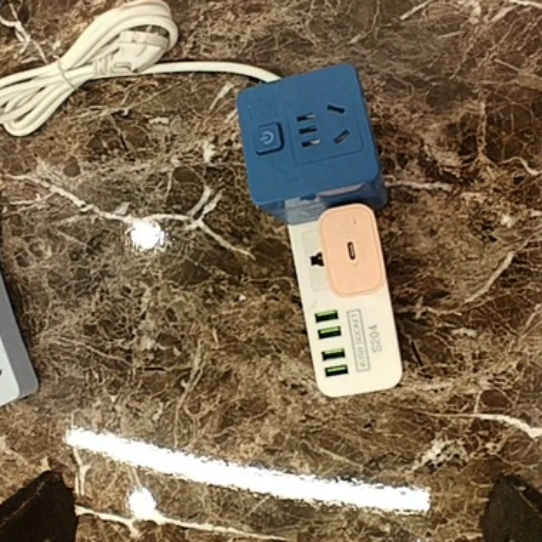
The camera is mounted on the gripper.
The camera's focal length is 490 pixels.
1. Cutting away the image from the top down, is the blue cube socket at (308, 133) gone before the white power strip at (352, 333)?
yes
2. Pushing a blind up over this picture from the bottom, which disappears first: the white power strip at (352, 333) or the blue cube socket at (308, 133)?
the white power strip
